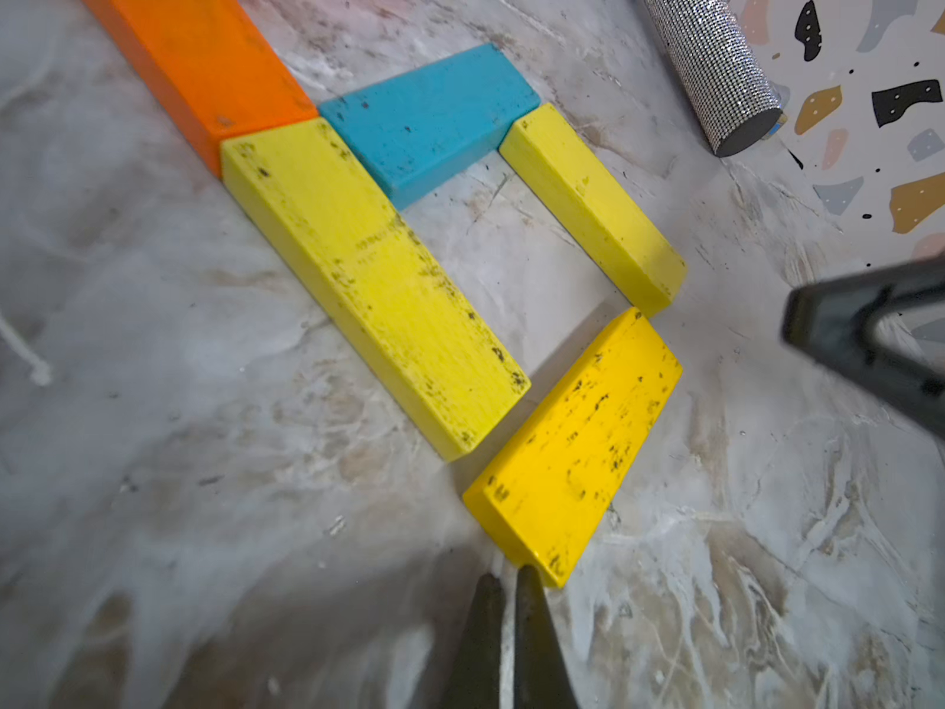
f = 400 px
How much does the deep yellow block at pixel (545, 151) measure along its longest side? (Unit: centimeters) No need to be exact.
9 centimeters
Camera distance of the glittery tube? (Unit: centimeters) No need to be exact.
25 centimeters
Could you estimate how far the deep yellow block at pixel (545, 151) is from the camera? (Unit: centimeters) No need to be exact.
15 centimeters
